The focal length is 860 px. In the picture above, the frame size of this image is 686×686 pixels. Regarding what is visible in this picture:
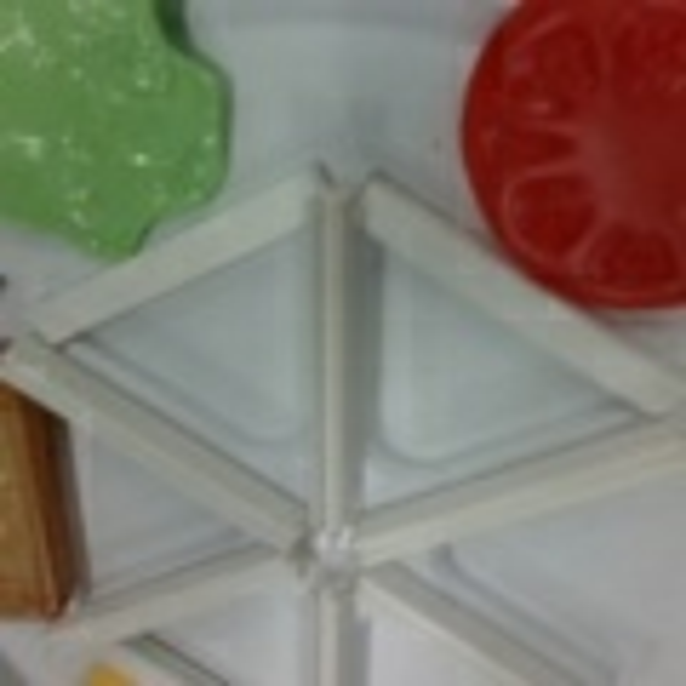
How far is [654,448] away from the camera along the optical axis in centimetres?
18.6

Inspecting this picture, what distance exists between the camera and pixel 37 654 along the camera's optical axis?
26.6cm

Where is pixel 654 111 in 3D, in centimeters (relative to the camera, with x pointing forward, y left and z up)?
(15.7, -5.1, 4.6)

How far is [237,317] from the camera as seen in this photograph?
206mm

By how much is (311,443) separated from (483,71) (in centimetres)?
9.3

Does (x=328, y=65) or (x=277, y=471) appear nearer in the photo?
(x=328, y=65)

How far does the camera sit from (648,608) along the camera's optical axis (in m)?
0.215

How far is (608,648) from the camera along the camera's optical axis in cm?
22.3

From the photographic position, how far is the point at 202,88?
0.595 ft

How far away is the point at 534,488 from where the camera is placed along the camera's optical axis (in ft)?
0.626

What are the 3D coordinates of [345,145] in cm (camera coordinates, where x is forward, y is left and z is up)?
(18.4, 0.5, 4.8)

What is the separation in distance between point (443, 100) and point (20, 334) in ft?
0.388

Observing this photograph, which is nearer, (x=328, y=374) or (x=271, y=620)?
(x=328, y=374)

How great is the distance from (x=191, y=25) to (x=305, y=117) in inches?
1.15

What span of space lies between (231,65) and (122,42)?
0.072 feet

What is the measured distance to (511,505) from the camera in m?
0.193

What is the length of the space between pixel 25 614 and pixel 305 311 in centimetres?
12.5

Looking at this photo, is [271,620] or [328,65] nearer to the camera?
[328,65]

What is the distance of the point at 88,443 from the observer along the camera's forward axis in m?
0.238

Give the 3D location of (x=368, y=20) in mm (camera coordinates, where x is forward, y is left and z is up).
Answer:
(171, 0, 69)

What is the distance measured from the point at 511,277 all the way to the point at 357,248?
0.110ft
